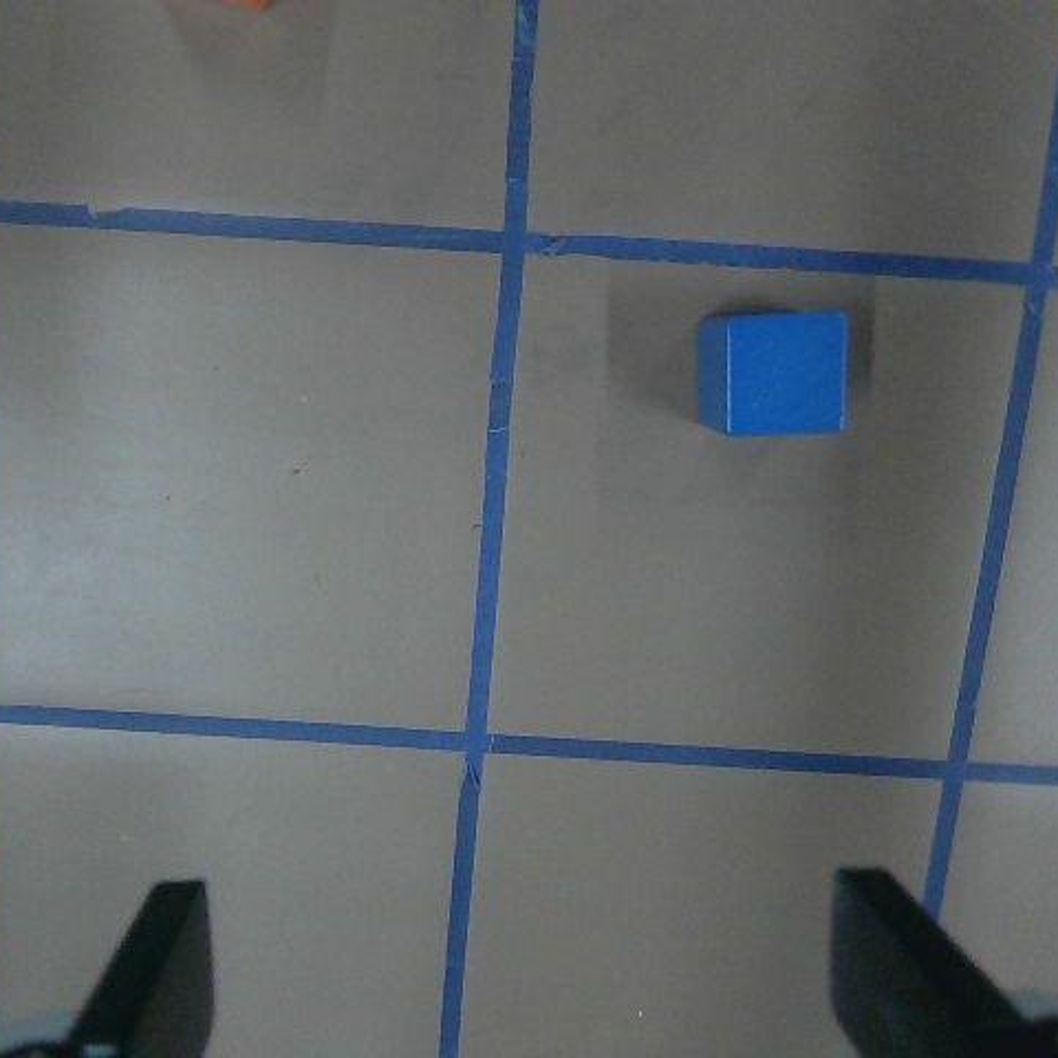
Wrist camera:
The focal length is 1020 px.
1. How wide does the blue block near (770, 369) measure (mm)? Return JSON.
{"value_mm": 60}
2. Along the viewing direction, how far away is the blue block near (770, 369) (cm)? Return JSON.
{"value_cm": 41.5}
